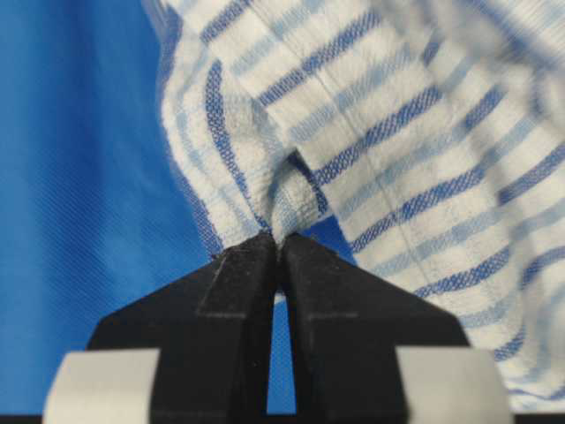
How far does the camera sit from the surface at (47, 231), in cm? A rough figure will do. 22 cm
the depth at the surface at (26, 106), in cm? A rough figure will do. 22 cm
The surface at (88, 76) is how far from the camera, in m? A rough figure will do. 0.22 m
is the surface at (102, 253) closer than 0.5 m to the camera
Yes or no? yes
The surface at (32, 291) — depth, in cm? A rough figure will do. 22 cm
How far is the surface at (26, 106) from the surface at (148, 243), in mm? 69 mm
